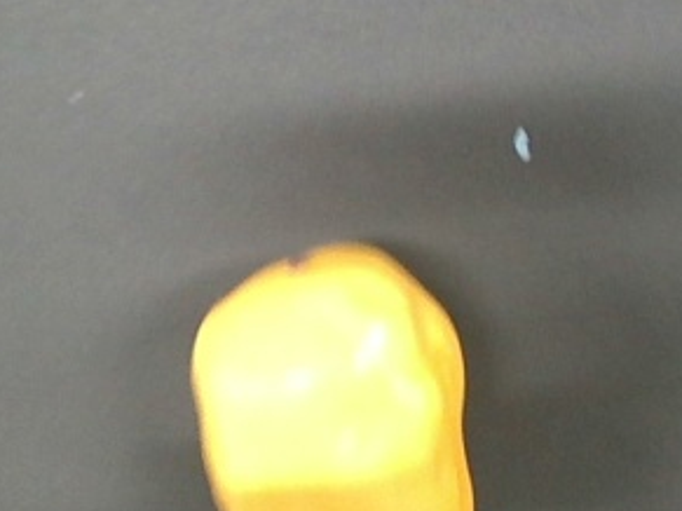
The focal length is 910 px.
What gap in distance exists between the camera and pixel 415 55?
0.219m

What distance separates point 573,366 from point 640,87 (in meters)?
0.075

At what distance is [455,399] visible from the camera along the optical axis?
212 millimetres

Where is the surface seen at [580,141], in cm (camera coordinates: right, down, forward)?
(6.0, -2.8, 22.4)

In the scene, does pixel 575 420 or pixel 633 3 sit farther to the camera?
pixel 575 420

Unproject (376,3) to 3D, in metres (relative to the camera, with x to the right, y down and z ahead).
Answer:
(0.009, -0.058, 0.216)

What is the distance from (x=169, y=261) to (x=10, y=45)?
61 mm

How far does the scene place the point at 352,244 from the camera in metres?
0.232

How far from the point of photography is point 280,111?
0.223 metres

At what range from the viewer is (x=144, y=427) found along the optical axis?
24.7cm

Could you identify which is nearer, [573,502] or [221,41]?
[221,41]

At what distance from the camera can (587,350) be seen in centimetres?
23.9

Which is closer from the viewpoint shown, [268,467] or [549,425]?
[268,467]

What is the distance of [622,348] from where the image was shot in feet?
0.783

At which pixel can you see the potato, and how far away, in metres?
(331, 432), 0.190 metres

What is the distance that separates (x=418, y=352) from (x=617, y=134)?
0.079 meters

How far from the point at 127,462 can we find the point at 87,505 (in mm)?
18

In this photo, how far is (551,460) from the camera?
0.814 feet
